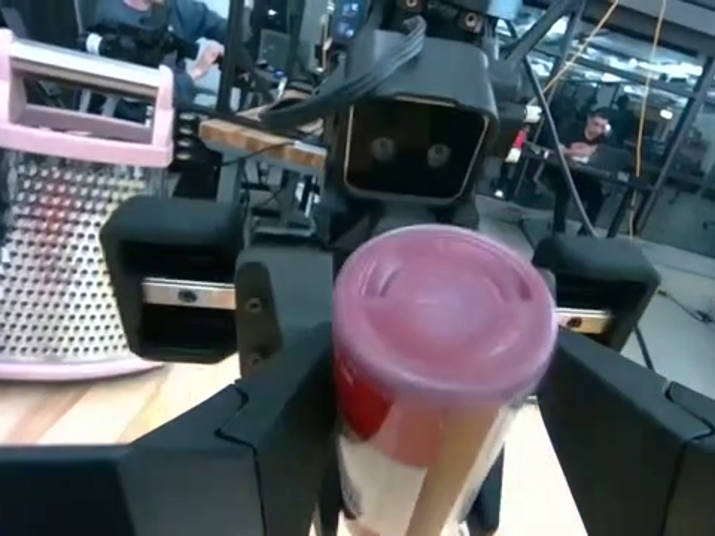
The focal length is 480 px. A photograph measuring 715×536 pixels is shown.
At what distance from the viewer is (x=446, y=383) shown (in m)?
0.066

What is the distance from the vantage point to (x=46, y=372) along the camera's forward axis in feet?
1.331

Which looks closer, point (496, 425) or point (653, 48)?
point (496, 425)

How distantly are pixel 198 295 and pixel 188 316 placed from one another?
0.078 ft

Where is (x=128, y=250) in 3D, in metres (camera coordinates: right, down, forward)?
(-0.072, -0.006, 0.161)

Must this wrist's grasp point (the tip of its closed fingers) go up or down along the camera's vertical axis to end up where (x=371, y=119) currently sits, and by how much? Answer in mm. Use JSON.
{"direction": "up", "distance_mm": 65}

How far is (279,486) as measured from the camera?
0.223 feet

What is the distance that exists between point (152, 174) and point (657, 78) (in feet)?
15.917

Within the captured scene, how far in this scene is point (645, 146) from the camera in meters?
4.189

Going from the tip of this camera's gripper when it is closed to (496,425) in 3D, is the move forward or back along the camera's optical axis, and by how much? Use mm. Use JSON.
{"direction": "back", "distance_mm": 37}

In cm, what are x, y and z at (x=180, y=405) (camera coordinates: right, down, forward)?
(-15.0, 11.8, 43.1)

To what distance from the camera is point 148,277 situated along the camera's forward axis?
0.171 metres

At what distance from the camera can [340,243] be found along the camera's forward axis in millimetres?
175

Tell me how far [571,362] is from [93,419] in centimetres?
41.2

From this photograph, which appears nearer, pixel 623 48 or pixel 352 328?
pixel 352 328

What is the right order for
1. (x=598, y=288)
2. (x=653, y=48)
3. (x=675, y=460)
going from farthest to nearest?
(x=653, y=48)
(x=598, y=288)
(x=675, y=460)

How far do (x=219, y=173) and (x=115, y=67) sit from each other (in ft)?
4.349

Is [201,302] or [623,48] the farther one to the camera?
[623,48]

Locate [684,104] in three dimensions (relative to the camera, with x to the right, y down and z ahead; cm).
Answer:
(292.9, -146.3, 403.2)

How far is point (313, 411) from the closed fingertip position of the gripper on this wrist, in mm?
38

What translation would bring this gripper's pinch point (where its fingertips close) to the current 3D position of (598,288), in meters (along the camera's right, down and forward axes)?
(0.069, -0.010, 0.065)

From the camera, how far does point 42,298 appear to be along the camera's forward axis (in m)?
0.398

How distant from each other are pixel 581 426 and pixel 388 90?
10.5cm

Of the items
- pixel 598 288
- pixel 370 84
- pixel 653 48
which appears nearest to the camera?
pixel 370 84

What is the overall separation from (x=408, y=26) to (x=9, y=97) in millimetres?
314

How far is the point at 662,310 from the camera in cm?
336.1

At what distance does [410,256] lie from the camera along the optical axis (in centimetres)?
7.9
